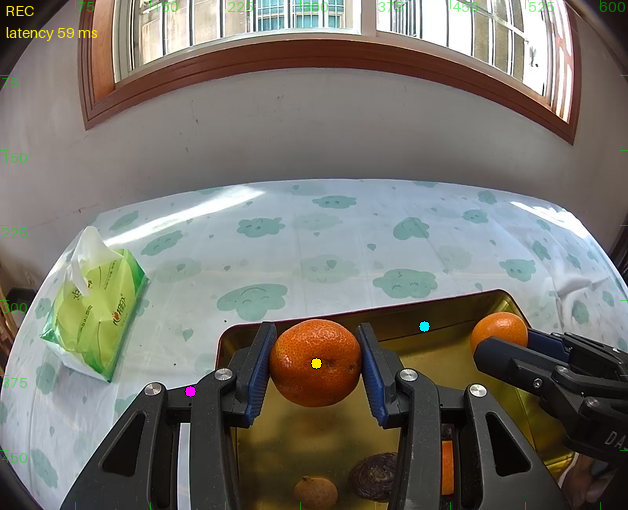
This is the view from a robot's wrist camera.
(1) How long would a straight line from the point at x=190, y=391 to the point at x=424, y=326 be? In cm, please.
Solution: 17.6 centimetres
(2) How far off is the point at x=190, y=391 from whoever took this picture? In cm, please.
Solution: 7.1 centimetres
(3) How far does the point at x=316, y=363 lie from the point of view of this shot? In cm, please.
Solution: 9.0 centimetres
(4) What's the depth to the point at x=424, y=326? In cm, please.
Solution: 18.3 centimetres
